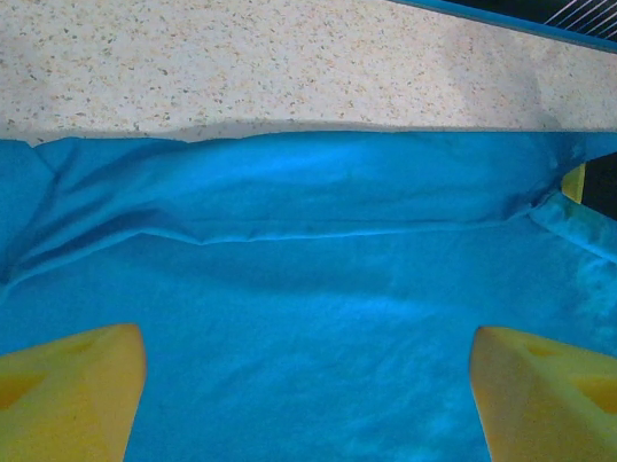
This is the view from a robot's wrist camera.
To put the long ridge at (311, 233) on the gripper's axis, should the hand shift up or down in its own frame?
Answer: down
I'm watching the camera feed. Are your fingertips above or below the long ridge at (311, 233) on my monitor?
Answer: below
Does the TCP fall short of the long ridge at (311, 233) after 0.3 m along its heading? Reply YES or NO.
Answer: NO
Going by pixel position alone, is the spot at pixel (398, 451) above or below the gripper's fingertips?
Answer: below
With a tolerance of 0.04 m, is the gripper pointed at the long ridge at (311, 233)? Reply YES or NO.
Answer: NO
